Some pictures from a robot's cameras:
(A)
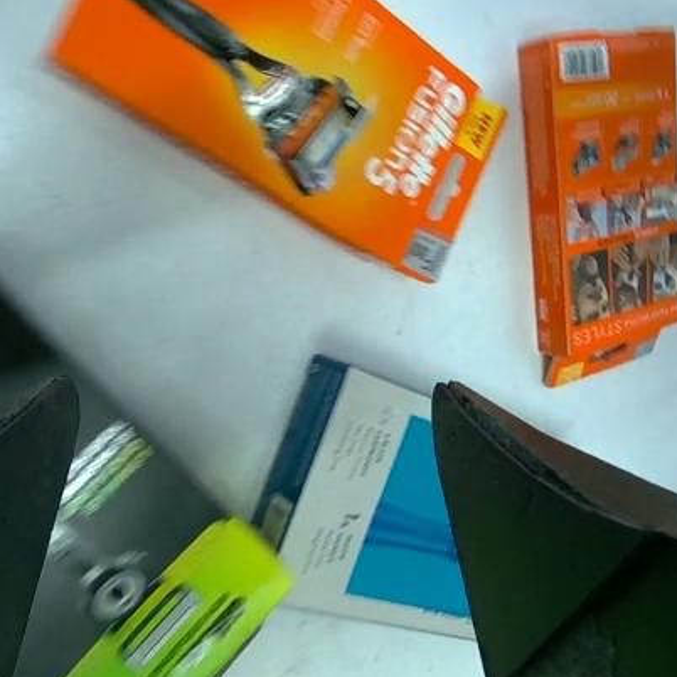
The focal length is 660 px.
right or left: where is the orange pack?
Left.
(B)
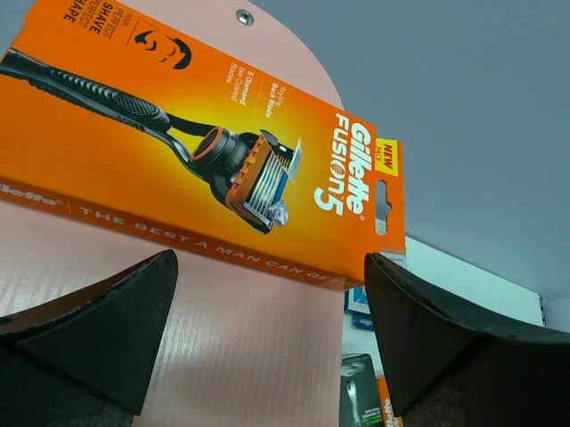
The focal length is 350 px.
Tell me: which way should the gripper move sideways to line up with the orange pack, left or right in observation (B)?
Left.
